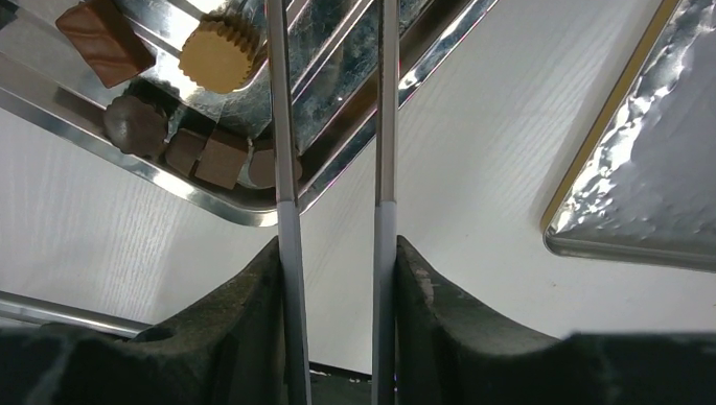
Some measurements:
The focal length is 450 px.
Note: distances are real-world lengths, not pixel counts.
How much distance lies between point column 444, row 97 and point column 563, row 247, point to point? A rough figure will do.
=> Roughly 13 cm
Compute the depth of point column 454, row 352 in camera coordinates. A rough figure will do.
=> Roughly 6 cm
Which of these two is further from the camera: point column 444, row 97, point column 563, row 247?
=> Point column 563, row 247
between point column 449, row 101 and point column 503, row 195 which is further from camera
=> Point column 503, row 195
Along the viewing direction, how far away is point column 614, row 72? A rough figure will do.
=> Roughly 22 cm
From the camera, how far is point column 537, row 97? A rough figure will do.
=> Roughly 23 cm
